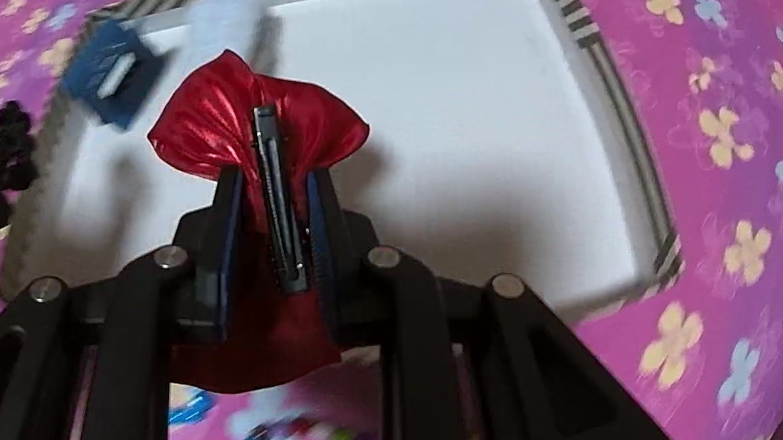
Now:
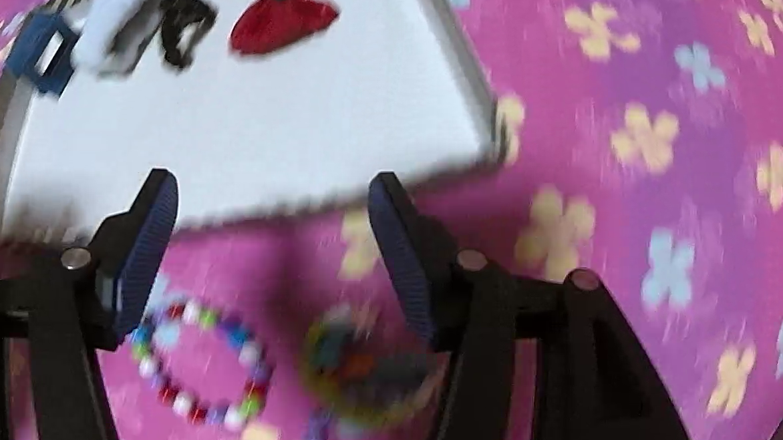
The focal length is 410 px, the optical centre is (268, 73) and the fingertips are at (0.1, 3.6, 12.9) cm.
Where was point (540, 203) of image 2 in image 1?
[666, 317]
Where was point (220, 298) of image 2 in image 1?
[356, 418]
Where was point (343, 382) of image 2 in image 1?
out of view
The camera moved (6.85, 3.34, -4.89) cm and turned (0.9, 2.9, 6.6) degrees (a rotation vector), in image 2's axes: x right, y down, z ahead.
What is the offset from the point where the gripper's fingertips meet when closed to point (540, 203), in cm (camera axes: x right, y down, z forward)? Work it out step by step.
In image 1: (666, 317)
Lens distortion: too large to triangulate
Depth by eye ≈ 14.7 cm
Right of the camera ≈ 12.1 cm
Down from the camera ≈ 5.8 cm
From the fingertips = (right, down, depth) - fingertips = (12.1, 5.8, 14.7) - (0.1, 3.6, 12.9) = (12.0, 2.2, 1.8) cm
Between the fingers? no
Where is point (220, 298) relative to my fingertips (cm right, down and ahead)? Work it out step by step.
In image 1: (356, 418)
Lens distortion: too large to triangulate
Depth by eye ≈ 17.3 cm
Right of the camera ≈ -2.3 cm
Down from the camera ≈ 10.7 cm
From the fingertips = (right, down, depth) - fingertips = (-2.3, 10.7, 17.3) - (0.1, 3.6, 12.9) = (-2.4, 7.1, 4.4) cm
Between the fingers? no
